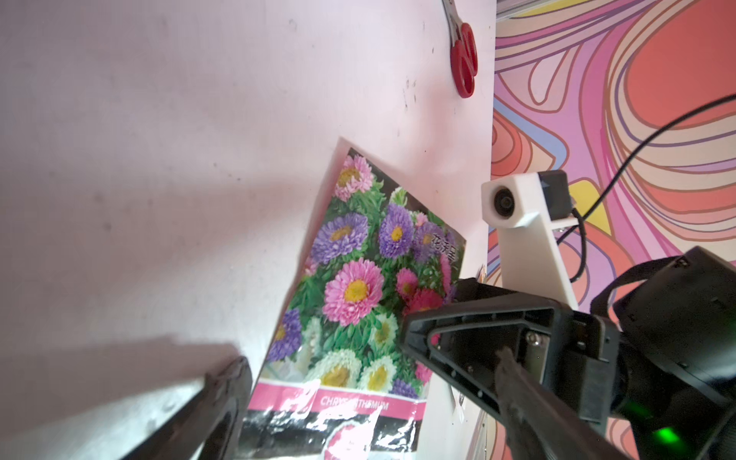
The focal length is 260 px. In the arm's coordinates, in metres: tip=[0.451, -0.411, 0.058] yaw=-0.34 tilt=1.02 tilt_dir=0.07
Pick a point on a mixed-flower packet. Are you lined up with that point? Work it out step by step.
Mixed-flower packet: at (338, 401)
Spot straight below the gripper: (303, 341)
Error right in the picture ≈ 0.017 m
Error up in the picture ≈ -0.036 m
Picture right, in the arm's axes = (cos(yaw), sin(yaw)) = (cos(-0.34), sin(-0.34)) = (0.943, -0.333)
Picture up, in the arm's axes = (-sin(yaw), cos(yaw)) = (0.333, 0.943)
Move = error right × picture right + error up × picture up = 0.017 × (0.943, -0.333) + (-0.036) × (0.333, 0.943) = (0.004, -0.040) m
New position = tip + move = (0.451, -0.411) + (0.004, -0.040) = (0.455, -0.451) m
Distance to move = √(0.004² + (-0.040)²) = 0.040 m
Lined up (within 0.02 m)? 0.040 ≥ 0.02, so no
